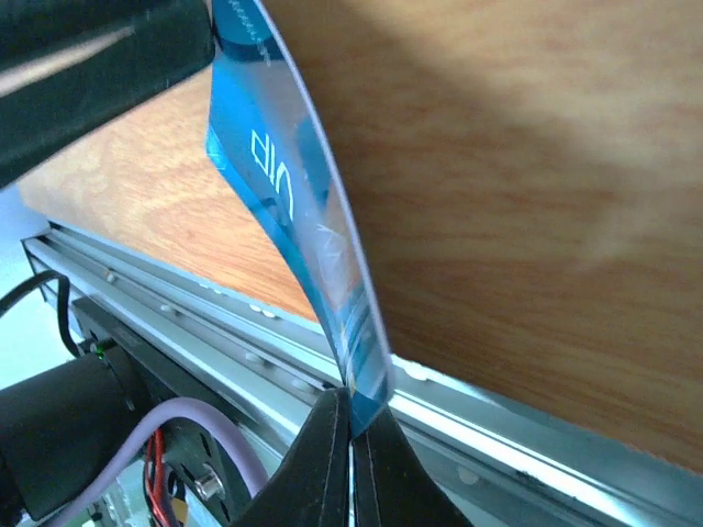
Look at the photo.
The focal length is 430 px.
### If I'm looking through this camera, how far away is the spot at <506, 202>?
About 6.1 cm.

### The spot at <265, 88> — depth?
Looks like 8.1 cm.

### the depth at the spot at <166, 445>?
Somewhere near 21.4 cm.

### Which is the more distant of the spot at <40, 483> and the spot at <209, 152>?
The more distant is the spot at <40, 483>.

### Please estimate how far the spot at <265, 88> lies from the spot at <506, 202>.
I get 4.9 cm.

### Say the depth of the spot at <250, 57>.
It's about 8.0 cm away.

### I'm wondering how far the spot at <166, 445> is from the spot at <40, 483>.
About 5.2 cm apart.

